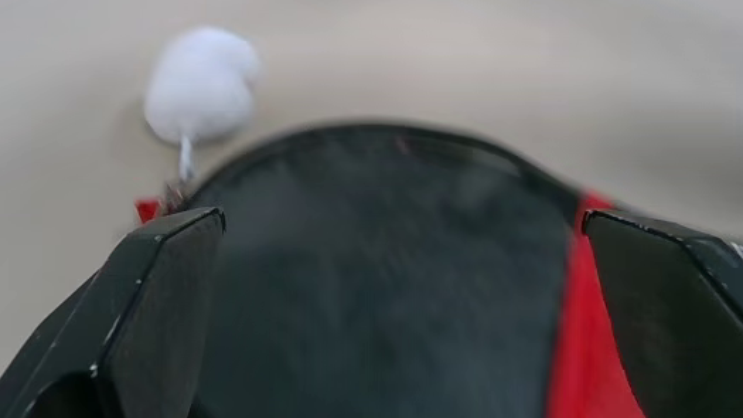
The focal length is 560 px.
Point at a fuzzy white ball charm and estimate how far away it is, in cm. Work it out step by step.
Pixel: (207, 71)
Endpoints: (160, 57), (234, 131)
Apparent size = sqrt((234 - 160)^2 + (131 - 57)^2) = 105 px
True size: about 5.6 cm
Distance = focal length * true size / apparent size = 560 * 5.6 / 105 = 29.9 cm
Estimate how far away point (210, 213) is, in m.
0.10
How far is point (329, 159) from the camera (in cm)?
26.5
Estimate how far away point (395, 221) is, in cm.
24.2
